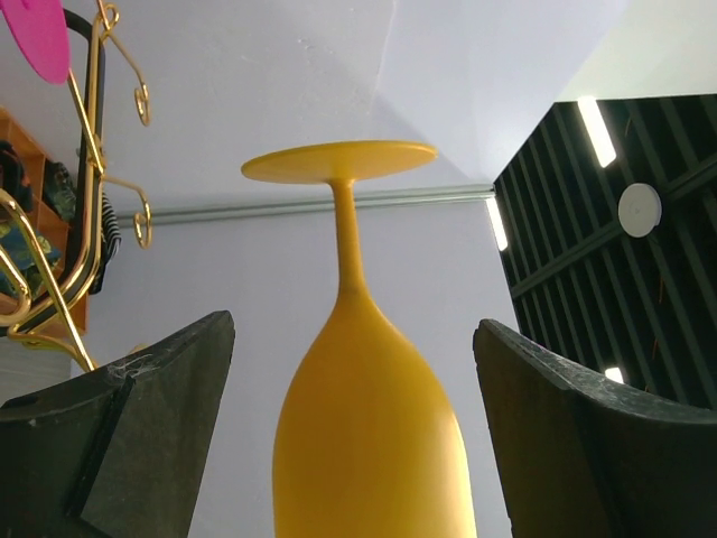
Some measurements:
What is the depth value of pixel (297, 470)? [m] Around 0.153 meters.
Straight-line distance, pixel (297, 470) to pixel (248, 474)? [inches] Around 30.0 inches, point to point.
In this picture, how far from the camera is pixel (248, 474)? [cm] 82.2 centimeters.
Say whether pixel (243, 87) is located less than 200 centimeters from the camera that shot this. Yes.
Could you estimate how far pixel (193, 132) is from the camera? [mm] The depth is 736 millimeters.
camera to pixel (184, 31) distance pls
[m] Estimated at 0.553 meters.
